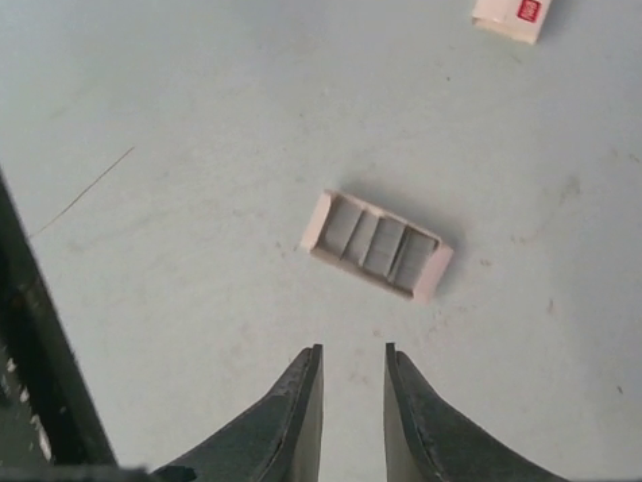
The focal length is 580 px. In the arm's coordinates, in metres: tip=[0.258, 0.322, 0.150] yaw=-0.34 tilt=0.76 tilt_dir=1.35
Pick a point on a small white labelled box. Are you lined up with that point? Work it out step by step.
Small white labelled box: at (526, 3)
Going straight down, the gripper lands at: (383, 292)
Offset right in the image: about 0.059 m
Offset up in the image: about 0.124 m
Image right, in the arm's axes = (cos(yaw), sin(yaw)) = (cos(-0.34), sin(-0.34)) = (0.943, -0.333)
Image up, in the arm's axes = (-sin(yaw), cos(yaw)) = (0.333, 0.943)
Move = offset right * image right + offset up * image up = 0.059 * (0.943, -0.333) + 0.124 * (0.333, 0.943) = (0.097, 0.097) m
Target = tip + move = (0.258, 0.322) + (0.097, 0.097) = (0.355, 0.419) m
Distance to move = sqrt(0.097^2 + 0.097^2) = 0.137 m
Lined up (within 0.02 m)? 0.137 >= 0.02, so no
